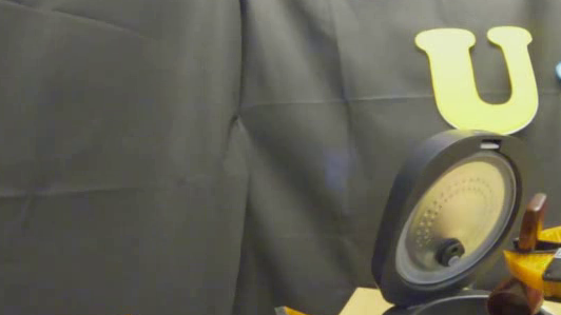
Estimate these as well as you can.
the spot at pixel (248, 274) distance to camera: 100.5 cm
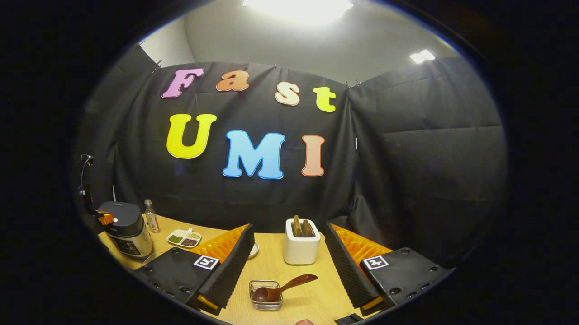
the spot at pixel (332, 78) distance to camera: 127.2 cm
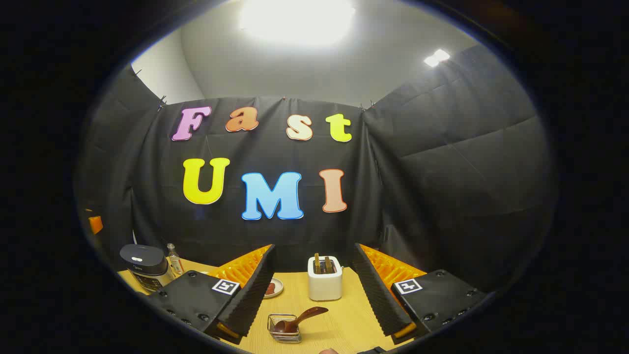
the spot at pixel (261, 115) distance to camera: 106.5 cm
